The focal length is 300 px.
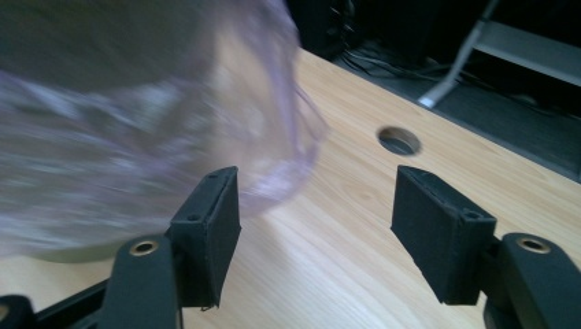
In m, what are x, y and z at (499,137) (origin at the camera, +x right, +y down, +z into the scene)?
(1.036, -0.132, 1.462)

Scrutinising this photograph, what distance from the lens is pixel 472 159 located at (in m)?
0.320

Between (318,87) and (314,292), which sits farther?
(318,87)

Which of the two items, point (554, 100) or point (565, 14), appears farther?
point (554, 100)

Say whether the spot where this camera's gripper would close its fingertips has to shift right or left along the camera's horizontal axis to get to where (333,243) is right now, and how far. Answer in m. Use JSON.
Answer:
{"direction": "right", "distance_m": 0.025}

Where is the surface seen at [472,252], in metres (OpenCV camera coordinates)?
(0.044, 0.021, 0.071)

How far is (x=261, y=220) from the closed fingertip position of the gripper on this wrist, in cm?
13.5

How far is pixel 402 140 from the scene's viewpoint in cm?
34.5

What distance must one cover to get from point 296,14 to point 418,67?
0.777m

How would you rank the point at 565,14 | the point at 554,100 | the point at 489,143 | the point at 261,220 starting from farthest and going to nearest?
the point at 554,100 → the point at 565,14 → the point at 489,143 → the point at 261,220

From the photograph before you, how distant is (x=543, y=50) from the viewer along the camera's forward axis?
144.2 cm

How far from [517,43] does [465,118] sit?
1.423 feet

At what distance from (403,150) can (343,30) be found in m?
1.641

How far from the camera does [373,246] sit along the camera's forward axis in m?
0.234

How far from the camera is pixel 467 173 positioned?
0.304 metres

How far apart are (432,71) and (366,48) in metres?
0.451

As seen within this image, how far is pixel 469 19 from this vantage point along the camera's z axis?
1.564 metres

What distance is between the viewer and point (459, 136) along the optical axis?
34.8 cm

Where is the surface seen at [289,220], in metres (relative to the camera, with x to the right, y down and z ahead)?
(0.000, 0.045, 0.242)

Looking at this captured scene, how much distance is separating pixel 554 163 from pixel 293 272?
167.8cm

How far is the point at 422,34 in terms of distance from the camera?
149.7 cm

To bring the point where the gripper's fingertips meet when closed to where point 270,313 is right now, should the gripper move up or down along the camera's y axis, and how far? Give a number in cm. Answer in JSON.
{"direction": "down", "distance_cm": 8.9}

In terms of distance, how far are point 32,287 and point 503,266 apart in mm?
246

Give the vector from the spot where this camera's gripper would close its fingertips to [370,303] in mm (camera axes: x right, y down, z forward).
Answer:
(46, 88, 90)

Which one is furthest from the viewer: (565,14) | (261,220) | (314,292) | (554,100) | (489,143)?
(554,100)

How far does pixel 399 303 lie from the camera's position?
8.05 inches

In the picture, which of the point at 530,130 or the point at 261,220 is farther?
the point at 530,130
